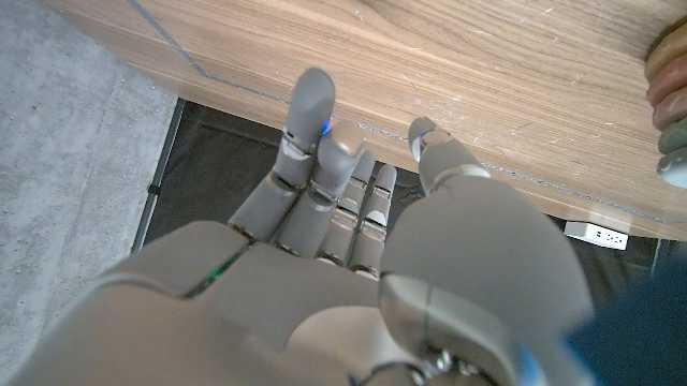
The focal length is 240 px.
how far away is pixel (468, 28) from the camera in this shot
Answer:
20.1 cm.
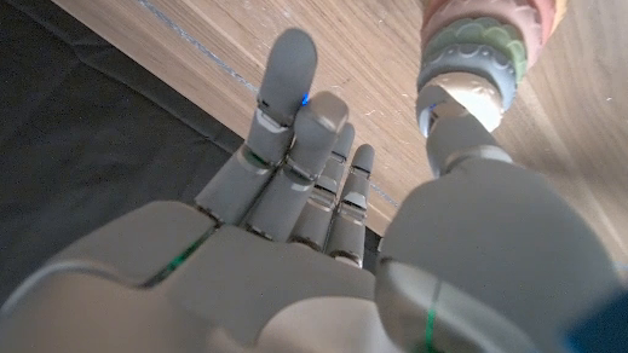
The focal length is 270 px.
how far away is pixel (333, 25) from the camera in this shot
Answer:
28.7 cm.
